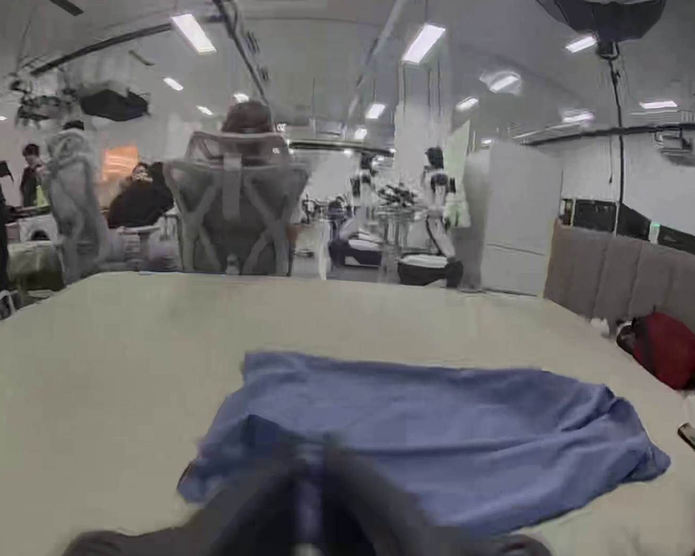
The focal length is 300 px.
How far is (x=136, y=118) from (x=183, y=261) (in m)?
6.725

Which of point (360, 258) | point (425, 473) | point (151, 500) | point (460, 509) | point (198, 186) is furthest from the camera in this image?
point (360, 258)

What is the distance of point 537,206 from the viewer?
299.6cm

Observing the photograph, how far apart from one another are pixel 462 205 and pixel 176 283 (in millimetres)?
3574

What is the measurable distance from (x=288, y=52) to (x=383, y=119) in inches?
111.77

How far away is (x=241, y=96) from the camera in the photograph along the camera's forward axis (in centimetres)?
598.7

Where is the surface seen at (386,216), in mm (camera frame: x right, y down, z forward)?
(533, -826, 4003)

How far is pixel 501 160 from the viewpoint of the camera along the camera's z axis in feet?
9.579

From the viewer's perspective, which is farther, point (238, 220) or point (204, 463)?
point (238, 220)

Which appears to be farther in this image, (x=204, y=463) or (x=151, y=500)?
(x=204, y=463)

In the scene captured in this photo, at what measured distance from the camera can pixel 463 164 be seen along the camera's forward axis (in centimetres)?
359.8

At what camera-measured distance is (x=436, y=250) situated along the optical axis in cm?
352.5

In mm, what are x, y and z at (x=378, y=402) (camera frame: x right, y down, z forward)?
(46, 171, 392)

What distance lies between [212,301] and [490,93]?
8176 mm

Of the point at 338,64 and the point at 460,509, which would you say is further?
the point at 338,64

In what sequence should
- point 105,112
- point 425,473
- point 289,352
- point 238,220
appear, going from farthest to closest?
point 105,112
point 238,220
point 289,352
point 425,473

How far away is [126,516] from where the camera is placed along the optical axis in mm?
154

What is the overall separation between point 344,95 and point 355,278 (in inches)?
232.96

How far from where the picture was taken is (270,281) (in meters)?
1.003

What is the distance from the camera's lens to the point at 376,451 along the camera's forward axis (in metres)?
0.297

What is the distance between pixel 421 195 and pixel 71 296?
3017mm

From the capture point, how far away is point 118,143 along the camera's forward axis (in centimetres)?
517.1

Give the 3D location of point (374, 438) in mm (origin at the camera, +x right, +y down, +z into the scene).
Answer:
(37, 187, 319)
